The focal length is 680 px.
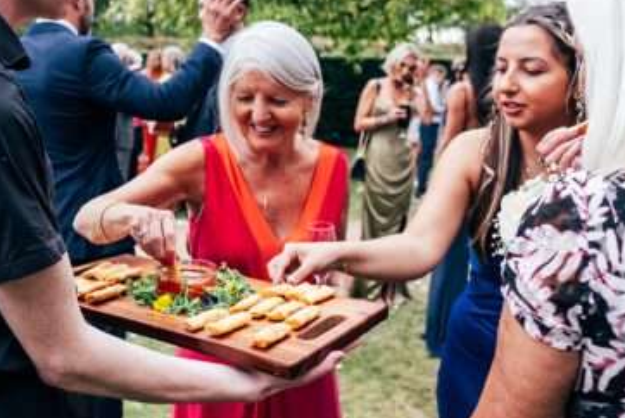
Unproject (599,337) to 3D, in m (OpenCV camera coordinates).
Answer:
(0.49, 0.22, 1.23)

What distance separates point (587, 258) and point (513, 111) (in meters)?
1.40

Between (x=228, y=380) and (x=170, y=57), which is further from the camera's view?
(x=170, y=57)

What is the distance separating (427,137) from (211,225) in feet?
34.2

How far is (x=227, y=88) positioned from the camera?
2655 mm

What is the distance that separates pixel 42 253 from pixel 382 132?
6105 mm

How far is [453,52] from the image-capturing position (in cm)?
2137

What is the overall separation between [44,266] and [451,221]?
5.32 ft

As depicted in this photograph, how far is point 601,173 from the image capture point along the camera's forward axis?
4.09 feet

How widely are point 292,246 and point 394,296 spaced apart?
479cm

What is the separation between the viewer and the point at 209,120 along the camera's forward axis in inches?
202

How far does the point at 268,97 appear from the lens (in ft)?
8.49

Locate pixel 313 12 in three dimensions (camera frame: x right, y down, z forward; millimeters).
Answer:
(16, -4321, 14820)

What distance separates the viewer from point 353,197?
478 inches

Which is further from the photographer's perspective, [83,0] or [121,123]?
[121,123]

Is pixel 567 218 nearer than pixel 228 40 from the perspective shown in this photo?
Yes

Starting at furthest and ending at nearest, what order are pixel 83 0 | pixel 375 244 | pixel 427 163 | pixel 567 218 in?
1. pixel 427 163
2. pixel 375 244
3. pixel 83 0
4. pixel 567 218

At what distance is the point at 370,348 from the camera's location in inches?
232

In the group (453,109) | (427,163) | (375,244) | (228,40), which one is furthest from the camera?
(427,163)

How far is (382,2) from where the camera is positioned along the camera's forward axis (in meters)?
14.4

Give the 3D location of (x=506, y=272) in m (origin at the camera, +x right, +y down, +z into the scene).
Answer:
(0.36, 0.12, 1.33)

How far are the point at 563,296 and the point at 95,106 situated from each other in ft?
9.17

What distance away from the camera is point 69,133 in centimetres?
341
